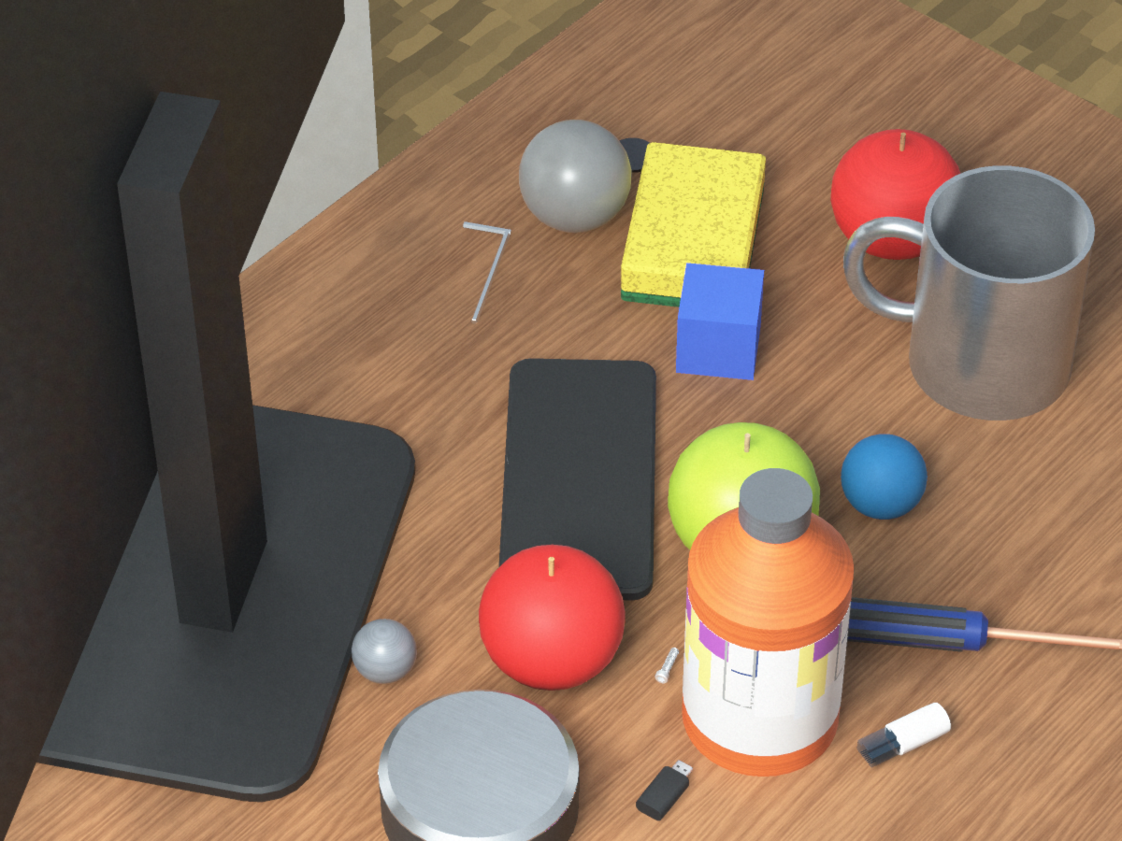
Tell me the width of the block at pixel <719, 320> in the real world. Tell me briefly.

Best guess: 0.04 m.

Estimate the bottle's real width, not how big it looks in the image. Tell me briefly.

0.07 m wide.

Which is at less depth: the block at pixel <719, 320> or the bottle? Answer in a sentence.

It looks like the bottle is nearer.

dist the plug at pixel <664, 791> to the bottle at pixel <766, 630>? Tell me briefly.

Somewhere around 0.10 m.

